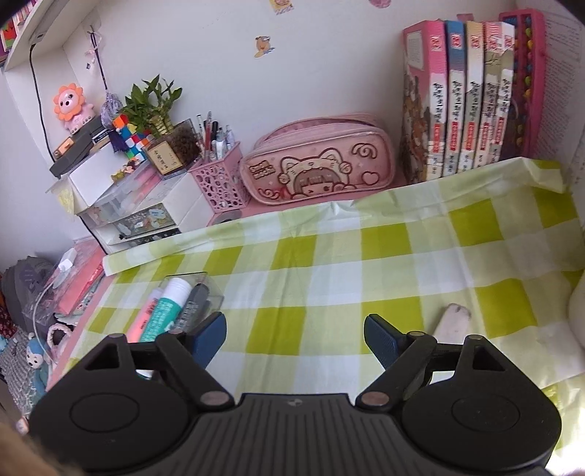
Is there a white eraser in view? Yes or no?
Yes.
